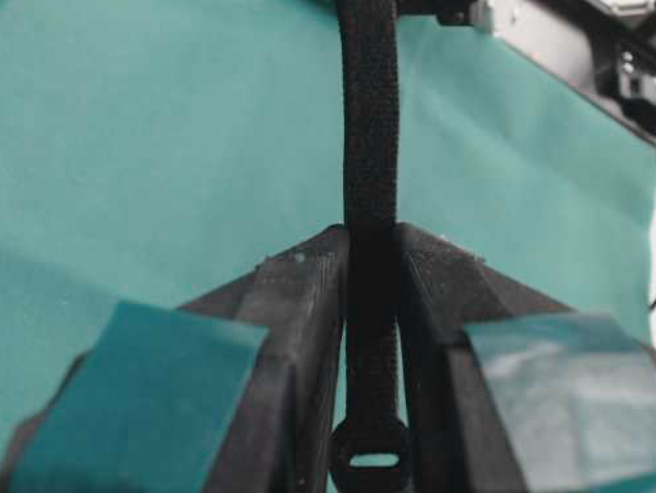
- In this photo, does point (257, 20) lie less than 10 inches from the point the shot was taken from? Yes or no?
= no
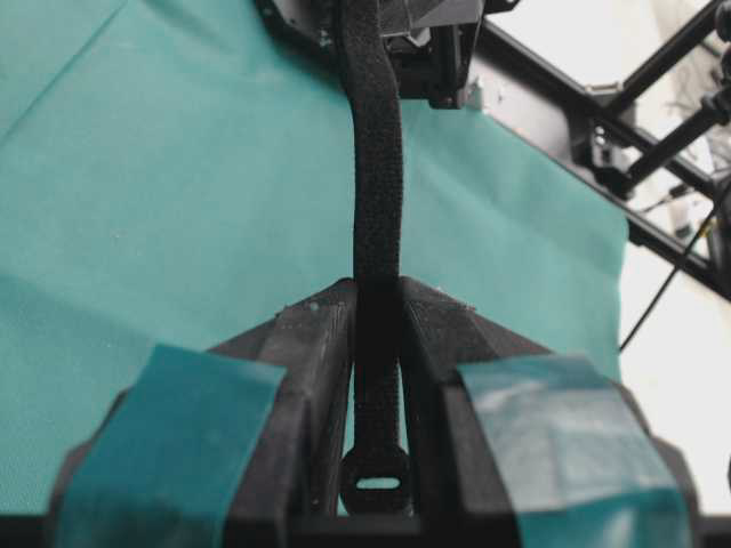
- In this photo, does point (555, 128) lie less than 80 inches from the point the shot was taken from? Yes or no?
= yes
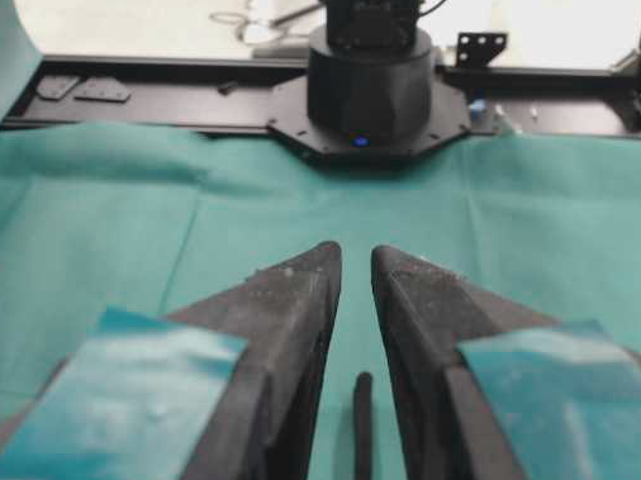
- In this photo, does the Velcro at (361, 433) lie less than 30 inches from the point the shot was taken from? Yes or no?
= yes
